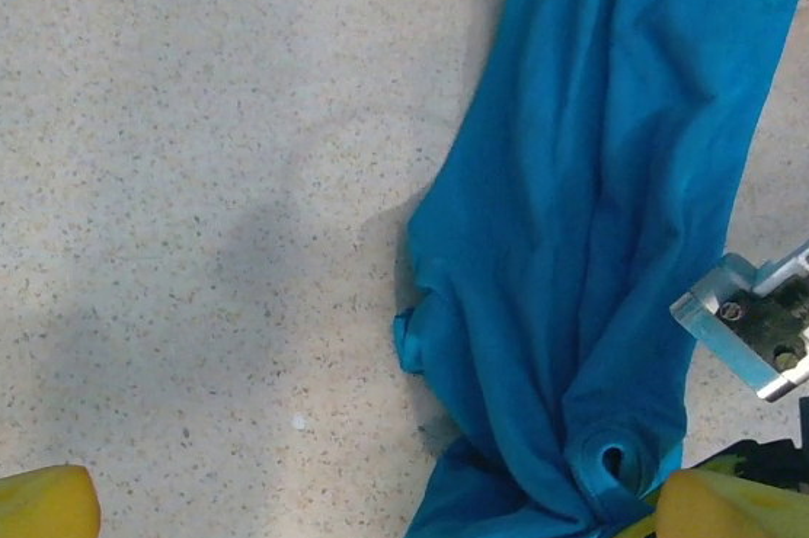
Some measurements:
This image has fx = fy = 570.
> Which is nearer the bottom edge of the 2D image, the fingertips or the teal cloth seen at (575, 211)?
The fingertips are nearer the bottom of the 2D image than the teal cloth seen at (575, 211).
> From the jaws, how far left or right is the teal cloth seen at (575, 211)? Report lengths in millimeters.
Best guess: 134 mm to the right.
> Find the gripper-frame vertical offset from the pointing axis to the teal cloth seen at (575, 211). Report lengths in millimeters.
It's 52 mm down.
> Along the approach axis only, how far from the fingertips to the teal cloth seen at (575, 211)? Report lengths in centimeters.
Approximately 29.8 cm.
